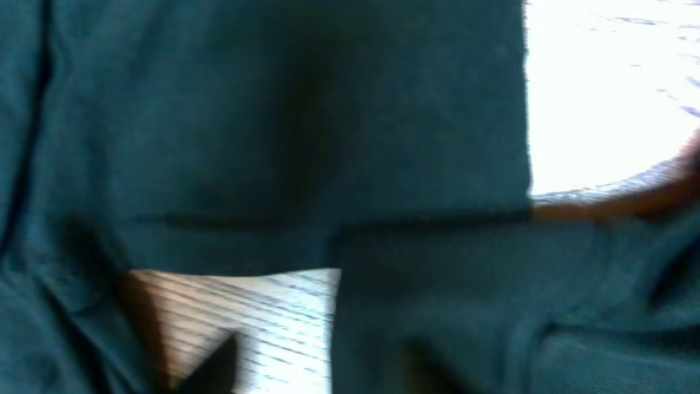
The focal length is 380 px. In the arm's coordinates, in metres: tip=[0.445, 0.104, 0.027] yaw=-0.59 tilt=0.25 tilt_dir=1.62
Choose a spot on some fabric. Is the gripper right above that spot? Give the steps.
Fabric: at (237, 137)
Spot straight below the gripper: (334, 299)
Gap right in the image ≈ -0.030 m
Gap up in the image ≈ 0.050 m
Image right, in the arm's axes = (cos(yaw), sin(yaw)) = (cos(-0.59), sin(-0.59)) = (0.831, -0.556)
Image up, in the arm's axes = (-sin(yaw), cos(yaw)) = (0.556, 0.831)
Move = gap right × image right + gap up × image up = -0.030 × (0.831, -0.556) + 0.050 × (0.556, 0.831) = (0.003, 0.058) m
Target = tip + move = (0.445, 0.104) + (0.003, 0.058) = (0.448, 0.162) m
Length of the move = √(0.003² + 0.058²) = 0.058 m
Lined up (within 0.02 m)? 0.058 ≥ 0.02, so no
